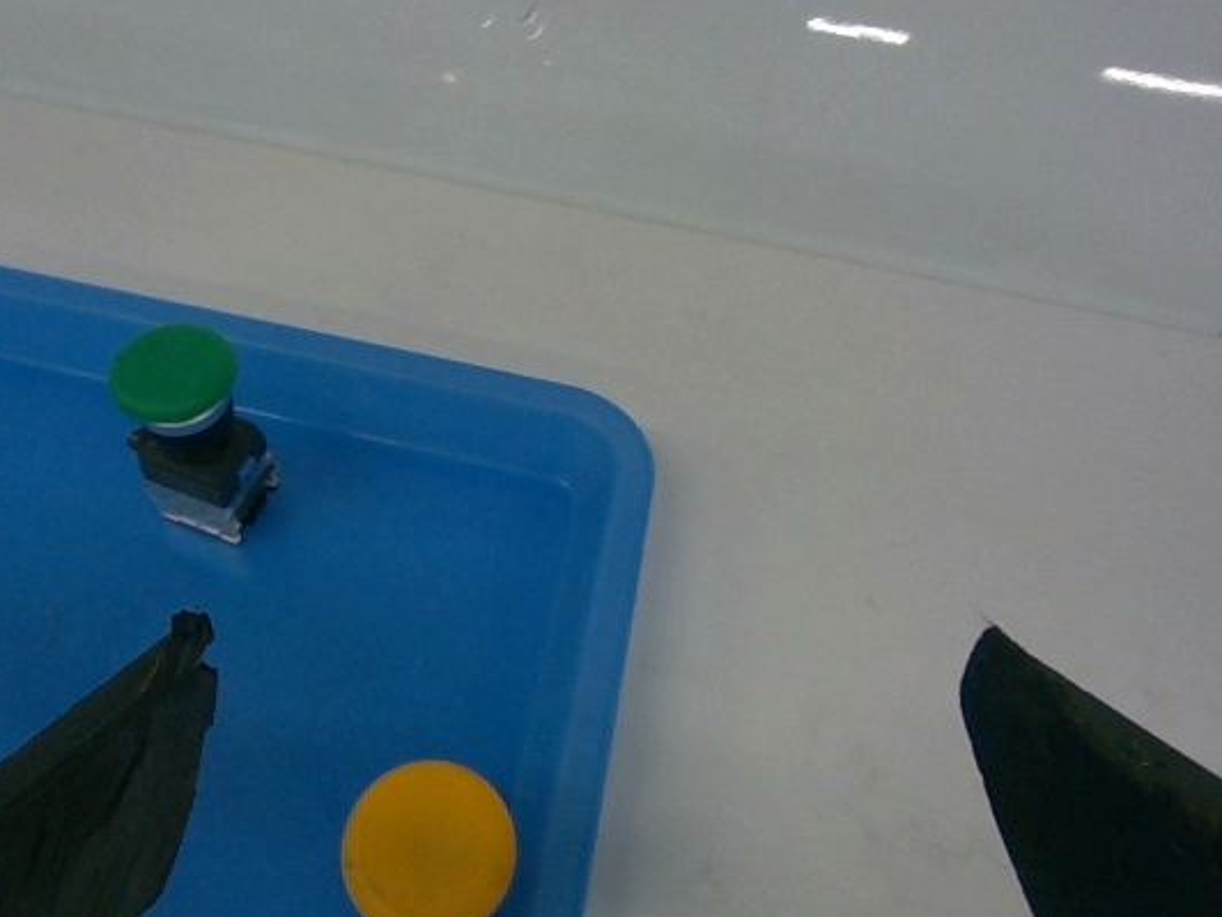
the green button at 175,373 grip opening:
1.5 in
straight-line distance the green button at 175,373 to the yellow button at 426,849:
6.1 in
the green button at 175,373 distance to camera:
10.9 in
